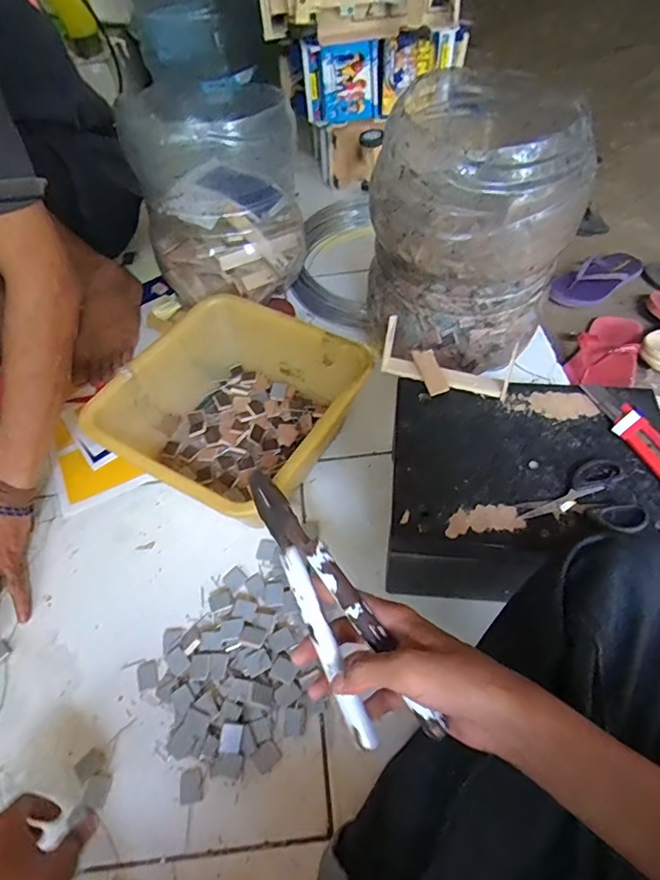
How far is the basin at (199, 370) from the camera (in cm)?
67.4
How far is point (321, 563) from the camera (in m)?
0.366
